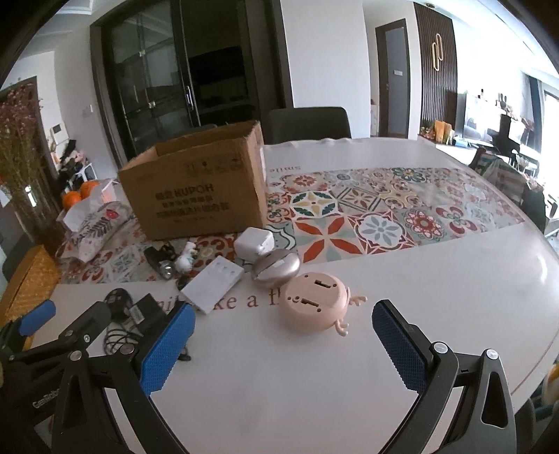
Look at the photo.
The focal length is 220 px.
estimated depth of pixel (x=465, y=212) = 32.3 cm
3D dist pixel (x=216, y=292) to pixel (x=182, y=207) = 14.9 cm
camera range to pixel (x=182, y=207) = 30.3 cm
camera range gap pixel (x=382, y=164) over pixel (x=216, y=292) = 27.3 cm
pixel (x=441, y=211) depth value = 33.5 cm
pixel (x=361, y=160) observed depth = 53.8 cm
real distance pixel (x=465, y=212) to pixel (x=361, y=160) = 31.4 cm
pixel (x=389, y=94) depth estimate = 266.4 cm
